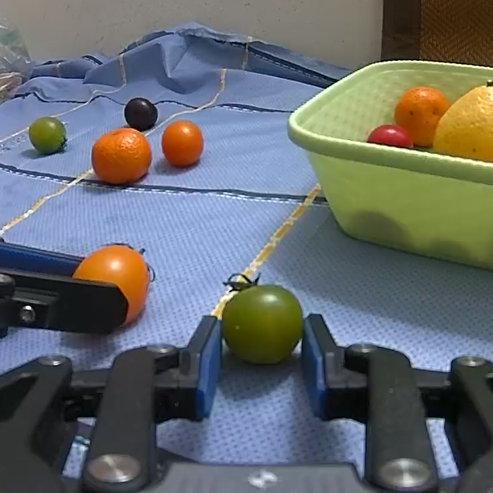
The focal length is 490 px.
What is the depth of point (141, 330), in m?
0.185
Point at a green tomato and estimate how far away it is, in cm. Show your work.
Position in the image: (263, 324)
Endpoints: (244, 361), (275, 285)
Apparent size = sqrt((275 - 244)**2 + (361 - 285)**2) = 82 px
True size ~ 2.6 cm
Depth = focal length * true size / apparent size = 490 * 2.6 / 82 = 15.5 cm
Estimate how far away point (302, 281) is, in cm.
20.5
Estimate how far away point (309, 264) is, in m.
0.215
